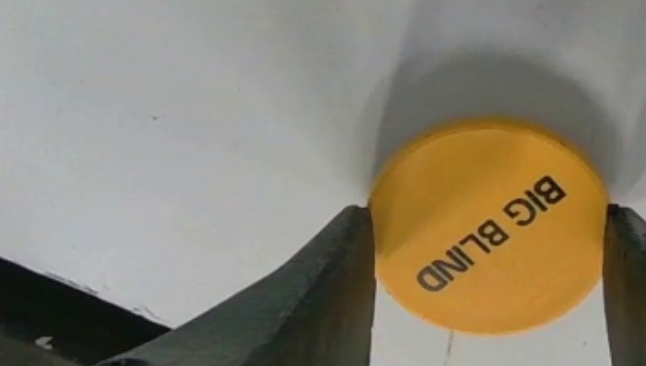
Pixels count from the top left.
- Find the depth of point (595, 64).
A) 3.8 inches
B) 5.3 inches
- B
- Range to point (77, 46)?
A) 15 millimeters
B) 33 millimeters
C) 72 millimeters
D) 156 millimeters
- D
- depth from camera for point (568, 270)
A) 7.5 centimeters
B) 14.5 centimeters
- B
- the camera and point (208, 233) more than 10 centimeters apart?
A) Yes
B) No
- A
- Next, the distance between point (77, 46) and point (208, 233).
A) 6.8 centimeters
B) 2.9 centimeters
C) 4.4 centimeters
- C
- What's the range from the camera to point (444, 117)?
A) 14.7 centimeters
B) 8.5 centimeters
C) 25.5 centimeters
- A
